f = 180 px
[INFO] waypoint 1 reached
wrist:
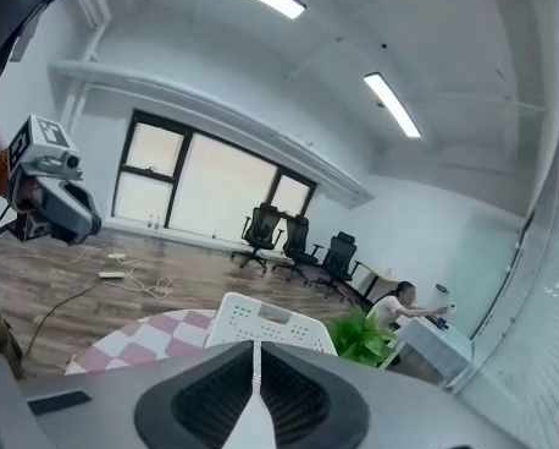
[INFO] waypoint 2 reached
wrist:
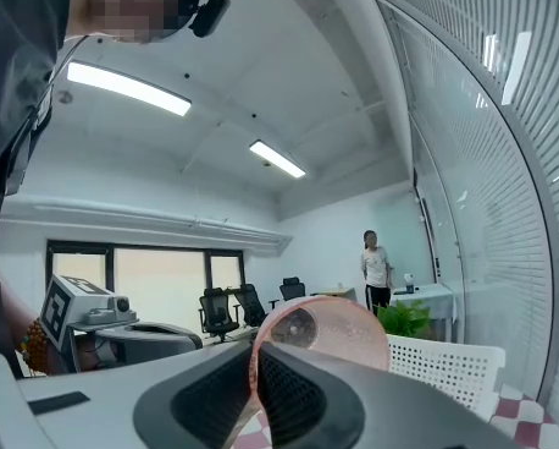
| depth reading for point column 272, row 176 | 4.31m |
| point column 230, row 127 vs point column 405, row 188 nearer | point column 230, row 127 |
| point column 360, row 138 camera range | 3.48m |
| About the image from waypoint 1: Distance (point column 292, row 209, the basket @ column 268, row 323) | 3.64m |
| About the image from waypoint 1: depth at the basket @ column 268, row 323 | 0.40m |
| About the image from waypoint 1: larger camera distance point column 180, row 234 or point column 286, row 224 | point column 286, row 224 |
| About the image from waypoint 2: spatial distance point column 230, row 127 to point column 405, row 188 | 3.20m |
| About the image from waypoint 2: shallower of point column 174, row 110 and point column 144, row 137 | point column 174, row 110 |
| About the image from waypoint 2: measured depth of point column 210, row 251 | 3.49m |
